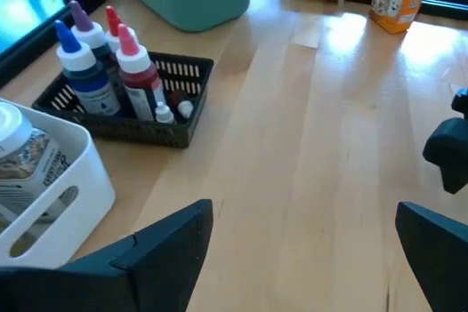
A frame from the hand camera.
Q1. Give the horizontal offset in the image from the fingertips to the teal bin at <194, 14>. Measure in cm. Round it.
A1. left: 14

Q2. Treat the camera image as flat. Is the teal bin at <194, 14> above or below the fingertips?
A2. above

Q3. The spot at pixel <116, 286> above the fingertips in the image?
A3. no

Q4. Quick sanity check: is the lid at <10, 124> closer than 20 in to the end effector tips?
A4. yes

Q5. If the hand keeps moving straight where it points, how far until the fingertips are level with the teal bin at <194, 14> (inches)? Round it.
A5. 15

